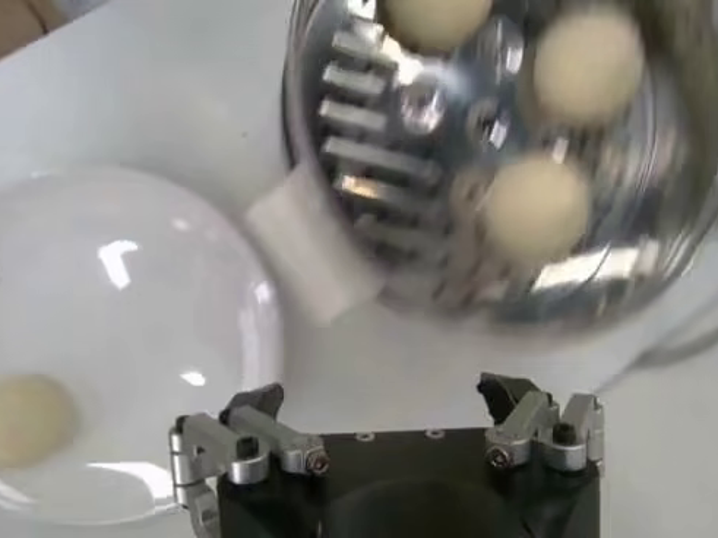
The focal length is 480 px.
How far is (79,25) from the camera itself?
16.60 inches

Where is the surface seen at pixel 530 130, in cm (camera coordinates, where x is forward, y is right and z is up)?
(36.0, 12.7, 10.3)

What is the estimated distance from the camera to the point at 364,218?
0.339m

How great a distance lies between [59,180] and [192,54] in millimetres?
163

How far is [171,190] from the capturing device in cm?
42.6

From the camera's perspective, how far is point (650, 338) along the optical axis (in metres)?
0.562

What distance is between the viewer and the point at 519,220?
1.062 ft

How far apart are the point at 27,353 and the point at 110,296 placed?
8.8 cm

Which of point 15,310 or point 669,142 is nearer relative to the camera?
point 669,142

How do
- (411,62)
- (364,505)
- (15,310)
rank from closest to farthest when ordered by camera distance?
(364,505) → (411,62) → (15,310)

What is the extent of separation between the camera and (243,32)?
0.453 meters

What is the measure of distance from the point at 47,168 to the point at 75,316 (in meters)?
0.134

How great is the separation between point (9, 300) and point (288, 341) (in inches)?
9.89

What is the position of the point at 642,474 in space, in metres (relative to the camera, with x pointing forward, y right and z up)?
(0.569, 0.341, -0.247)

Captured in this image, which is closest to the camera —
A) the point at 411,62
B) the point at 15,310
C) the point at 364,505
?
the point at 364,505

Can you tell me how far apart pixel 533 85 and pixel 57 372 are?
47.2cm

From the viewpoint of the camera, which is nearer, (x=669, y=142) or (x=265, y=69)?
(x=669, y=142)

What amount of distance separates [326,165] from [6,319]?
0.327 meters

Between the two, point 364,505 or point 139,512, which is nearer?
point 364,505

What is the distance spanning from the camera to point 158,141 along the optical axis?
444 mm

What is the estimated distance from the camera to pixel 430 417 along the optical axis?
20.40 inches

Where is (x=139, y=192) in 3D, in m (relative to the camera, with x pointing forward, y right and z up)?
(0.425, -0.194, 0.068)

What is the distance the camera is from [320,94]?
32.6 cm
